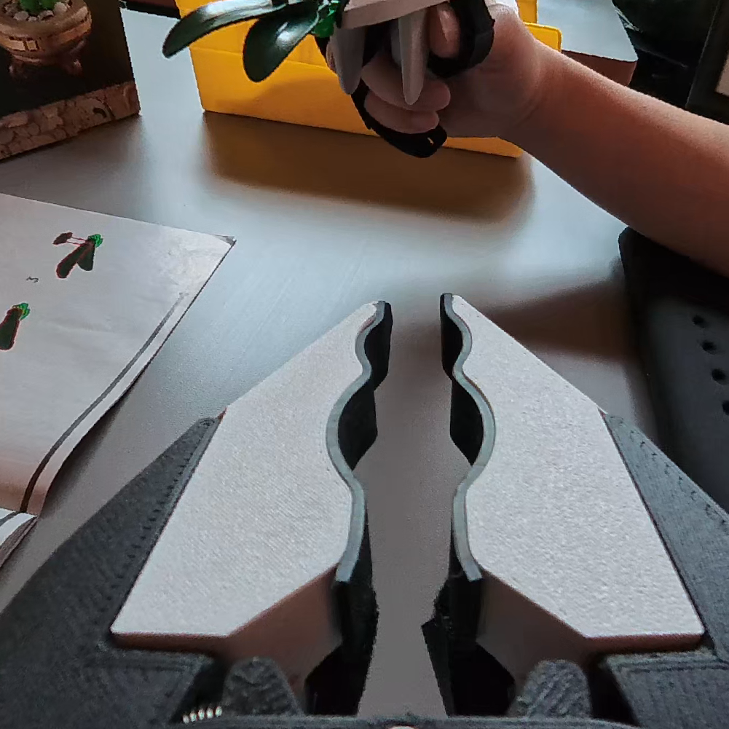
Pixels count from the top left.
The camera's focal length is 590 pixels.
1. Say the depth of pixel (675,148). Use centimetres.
Estimated at 30.4 centimetres.
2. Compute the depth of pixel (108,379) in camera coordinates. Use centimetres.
Roughly 27.5 centimetres.
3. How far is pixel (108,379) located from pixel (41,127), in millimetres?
Around 245 millimetres, point to point.
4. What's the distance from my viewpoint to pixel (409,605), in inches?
I'd estimate 8.2 inches.
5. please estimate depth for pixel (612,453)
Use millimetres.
It's about 85 millimetres away.
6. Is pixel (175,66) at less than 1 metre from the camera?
Yes
